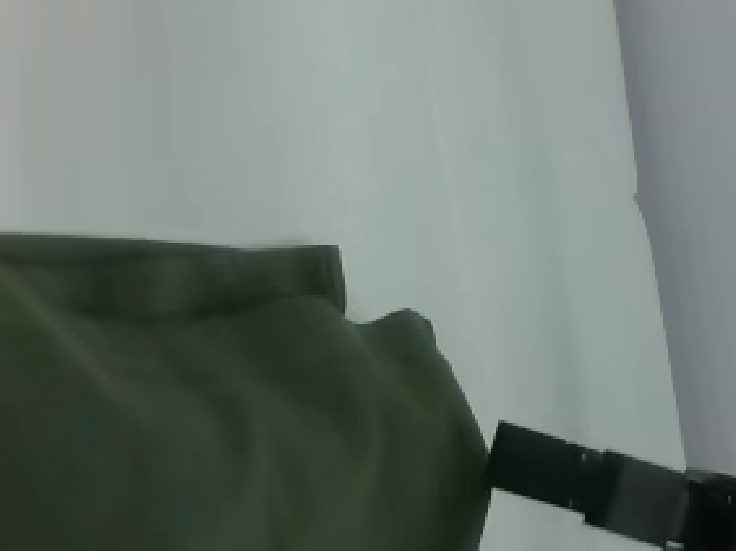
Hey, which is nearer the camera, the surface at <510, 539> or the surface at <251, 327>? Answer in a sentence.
Of the surface at <510, 539> and the surface at <251, 327>, the one in front from the camera's view is the surface at <251, 327>.
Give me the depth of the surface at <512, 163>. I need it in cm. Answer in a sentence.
From where the picture was taken, the surface at <512, 163> is about 70.4 cm away.
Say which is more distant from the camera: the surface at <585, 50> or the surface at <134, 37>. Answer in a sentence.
Of the surface at <585, 50> and the surface at <134, 37>, the camera is farther from the surface at <585, 50>.
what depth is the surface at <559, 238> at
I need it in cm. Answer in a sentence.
The surface at <559, 238> appears at a camera distance of 75.2 cm.
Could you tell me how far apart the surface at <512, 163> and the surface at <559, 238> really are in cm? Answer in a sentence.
The vector from the surface at <512, 163> to the surface at <559, 238> has a length of 6.3 cm.
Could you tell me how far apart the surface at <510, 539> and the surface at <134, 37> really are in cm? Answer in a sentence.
The vector from the surface at <510, 539> to the surface at <134, 37> has a length of 27.1 cm.
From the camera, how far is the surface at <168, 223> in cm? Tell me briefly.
The depth of the surface at <168, 223> is 38.3 cm.
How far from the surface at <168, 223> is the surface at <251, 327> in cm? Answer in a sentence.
A straight line from the surface at <251, 327> to the surface at <168, 223> would be 3.2 cm long.
